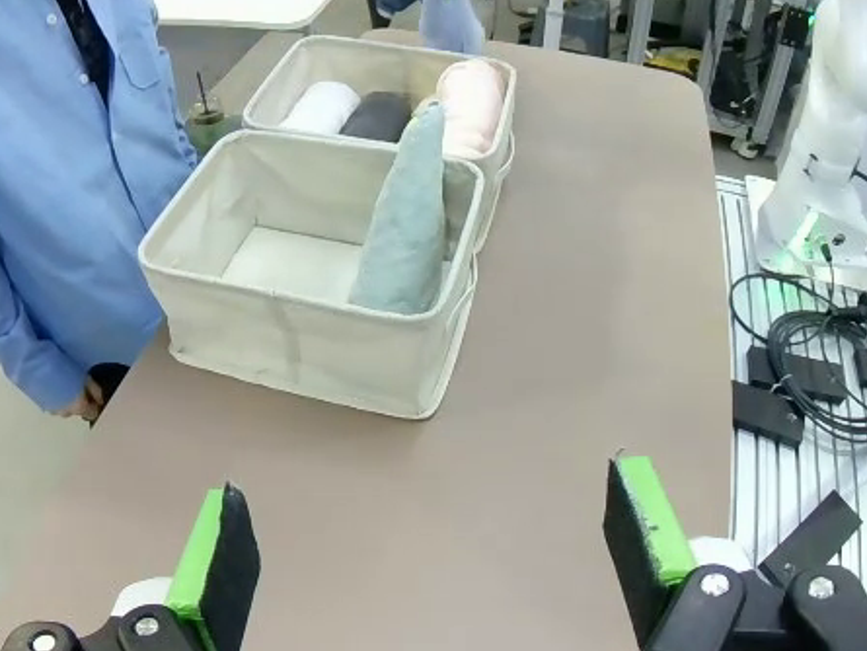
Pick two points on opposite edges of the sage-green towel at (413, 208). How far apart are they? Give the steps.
True size ≈ 6.5 cm
Edge pixels: (379, 200), (444, 217)
Size in pixels = √((444 - 379)² + (217 - 200)²) = 67 px
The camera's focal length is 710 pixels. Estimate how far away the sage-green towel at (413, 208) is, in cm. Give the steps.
Distance from the camera = focal length · true size / size in pixels = 710 · 6.5 / 67 = 68.9 cm
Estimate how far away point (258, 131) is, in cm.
73.2
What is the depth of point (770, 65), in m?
2.13
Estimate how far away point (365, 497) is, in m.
0.59
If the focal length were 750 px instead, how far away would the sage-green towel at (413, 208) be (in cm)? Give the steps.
Distance from the camera = focal length · true size / size in pixels = 750 · 6.5 / 67 = 72.8 cm
